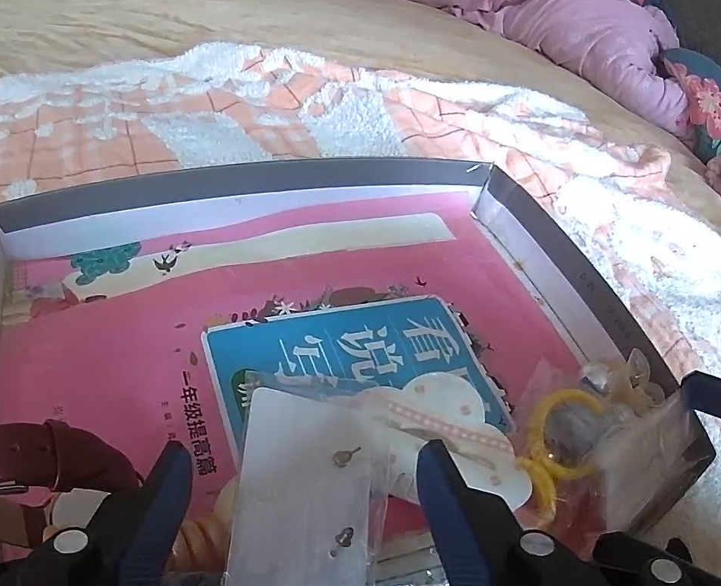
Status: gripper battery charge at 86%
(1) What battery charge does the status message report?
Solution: 86%
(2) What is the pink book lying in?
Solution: The pink book is lying in the shallow box.
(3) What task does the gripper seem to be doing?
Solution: It seems to be reaching into a box of small items, perhaps to pick up or sort them.
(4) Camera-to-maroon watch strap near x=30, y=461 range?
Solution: 78 mm.
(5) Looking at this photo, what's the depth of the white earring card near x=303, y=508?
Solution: 116 mm.
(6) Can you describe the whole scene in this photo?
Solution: A shallow box with grey outer edges sits on a bed covered with a peach and white fluffy blanket. Inside are a pink book with Chinese text, a white card in a clear sleeve, a dark reddish-brown strap, a yellow ring-shaped item and other small things. Dark gripper fingers reach in from the bottom of the view, and pinkish-purple fabric is visible at the top right.
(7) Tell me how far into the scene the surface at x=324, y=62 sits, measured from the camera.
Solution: 396 mm.
